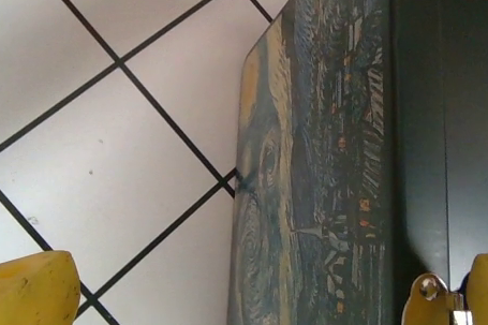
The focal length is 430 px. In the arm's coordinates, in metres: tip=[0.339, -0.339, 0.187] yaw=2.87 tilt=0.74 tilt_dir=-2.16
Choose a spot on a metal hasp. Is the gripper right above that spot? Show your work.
Metal hasp: at (437, 321)
Spot straight below the gripper: (191, 239)
Error right in the picture ≈ 0.040 m
Error up in the picture ≈ -0.012 m
Picture right, in the arm's axes = (cos(yaw), sin(yaw)) = (cos(2.87), sin(2.87)) = (-0.963, 0.268)
Picture up, in the arm's axes = (-sin(yaw), cos(yaw)) = (-0.268, -0.963)
Move = error right × picture right + error up × picture up = 0.040 × (-0.963, 0.268) + (-0.012) × (-0.268, -0.963) = (-0.035, 0.022) m
Goal = tip + move = (0.339, -0.339) + (-0.035, 0.022) = (0.304, -0.317) m
Length of the move = √((-0.035)² + 0.022²) = 0.041 m
Lined up (within 0.02 m)? 0.041 ≥ 0.02, so no
